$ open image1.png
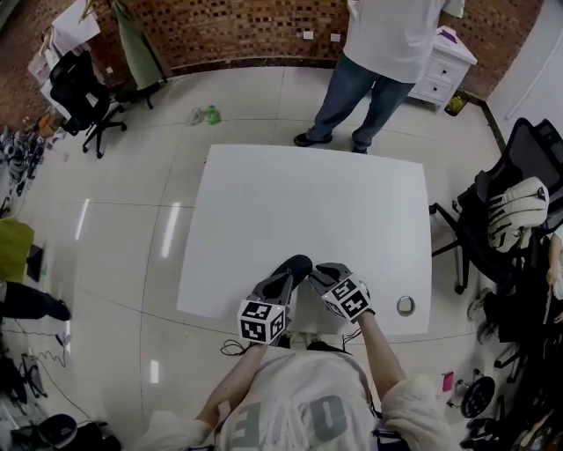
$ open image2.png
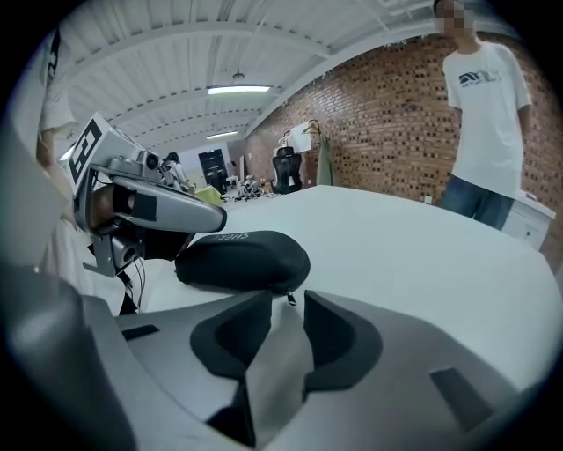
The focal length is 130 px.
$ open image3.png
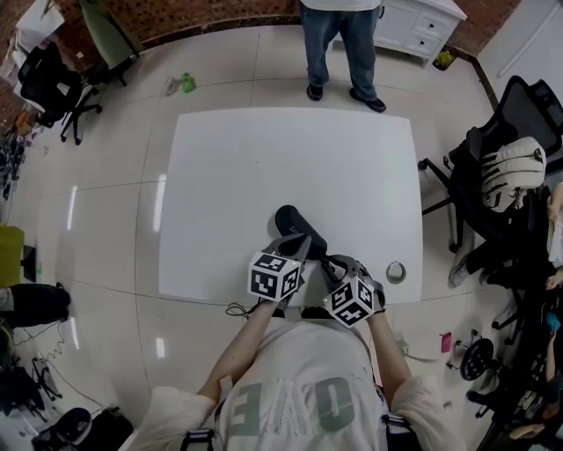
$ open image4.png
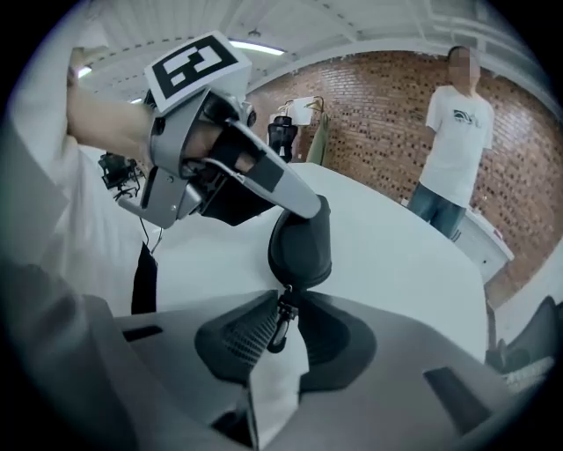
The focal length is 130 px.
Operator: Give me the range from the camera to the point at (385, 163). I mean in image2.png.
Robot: The camera is 1.46 metres from the point at (385, 163).
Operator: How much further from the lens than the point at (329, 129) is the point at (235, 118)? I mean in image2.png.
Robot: It's 1.90 metres farther away.
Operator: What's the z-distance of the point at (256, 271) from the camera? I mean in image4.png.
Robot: It's about 0.16 metres away.
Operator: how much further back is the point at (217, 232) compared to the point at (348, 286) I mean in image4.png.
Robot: 0.06 metres behind.
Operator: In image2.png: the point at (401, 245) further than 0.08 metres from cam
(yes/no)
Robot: yes
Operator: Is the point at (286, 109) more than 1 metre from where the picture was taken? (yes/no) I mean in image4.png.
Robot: yes
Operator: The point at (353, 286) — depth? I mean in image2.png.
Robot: I'd estimate 0.13 metres.
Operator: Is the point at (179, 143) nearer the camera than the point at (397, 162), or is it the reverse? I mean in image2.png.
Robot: Looks like the point at (397, 162).
